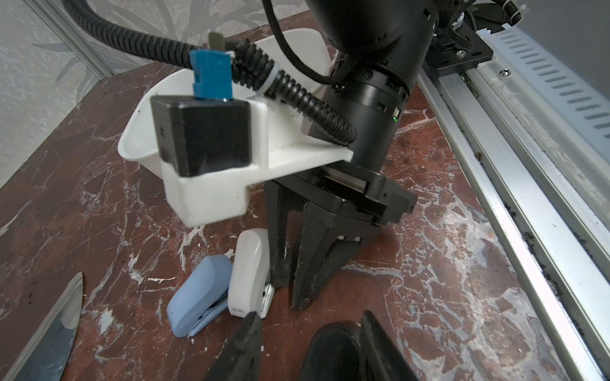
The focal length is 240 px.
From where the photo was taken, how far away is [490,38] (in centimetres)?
29.4

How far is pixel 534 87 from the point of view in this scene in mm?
233

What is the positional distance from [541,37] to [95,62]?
37.09 inches

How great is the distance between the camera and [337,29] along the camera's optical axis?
0.115m

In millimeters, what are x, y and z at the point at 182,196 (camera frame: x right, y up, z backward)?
(-42, -2, -83)

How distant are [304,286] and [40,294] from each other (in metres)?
0.309

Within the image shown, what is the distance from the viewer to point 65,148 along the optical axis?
0.463 m

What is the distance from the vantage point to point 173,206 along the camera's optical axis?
8.8 centimetres

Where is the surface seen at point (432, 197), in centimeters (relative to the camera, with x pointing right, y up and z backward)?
(11.0, -0.5, -20.3)

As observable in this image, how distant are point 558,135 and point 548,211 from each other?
7.6 cm

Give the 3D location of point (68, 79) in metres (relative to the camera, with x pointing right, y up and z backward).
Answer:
(-0.592, 0.260, -0.612)

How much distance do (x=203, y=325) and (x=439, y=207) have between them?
0.210 metres

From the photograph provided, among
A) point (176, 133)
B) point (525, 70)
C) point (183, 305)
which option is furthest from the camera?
point (525, 70)

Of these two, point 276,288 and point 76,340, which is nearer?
point 276,288

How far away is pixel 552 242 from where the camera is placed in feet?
0.528

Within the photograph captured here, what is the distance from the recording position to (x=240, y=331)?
8.2 centimetres

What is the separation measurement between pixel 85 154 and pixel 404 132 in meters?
0.518

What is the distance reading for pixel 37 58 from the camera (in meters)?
0.561

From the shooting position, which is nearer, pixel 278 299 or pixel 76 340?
pixel 278 299

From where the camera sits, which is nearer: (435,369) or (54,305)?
(435,369)

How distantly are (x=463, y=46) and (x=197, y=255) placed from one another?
37.2 cm

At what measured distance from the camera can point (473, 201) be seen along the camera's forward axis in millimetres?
192

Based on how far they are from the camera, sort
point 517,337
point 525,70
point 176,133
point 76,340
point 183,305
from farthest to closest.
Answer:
point 525,70 → point 76,340 → point 183,305 → point 517,337 → point 176,133
